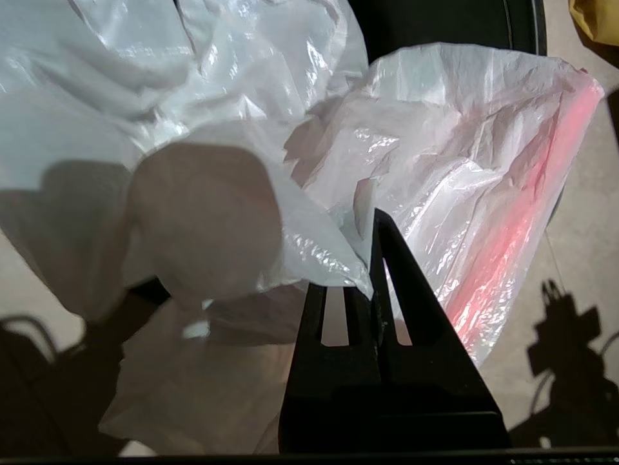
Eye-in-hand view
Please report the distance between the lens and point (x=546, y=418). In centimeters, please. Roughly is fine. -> 58 cm
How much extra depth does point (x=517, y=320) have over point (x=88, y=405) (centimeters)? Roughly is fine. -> 16 cm
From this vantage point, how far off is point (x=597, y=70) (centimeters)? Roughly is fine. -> 59 cm
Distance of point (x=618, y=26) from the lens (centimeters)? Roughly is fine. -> 55 cm
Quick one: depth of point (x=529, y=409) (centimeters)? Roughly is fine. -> 57 cm
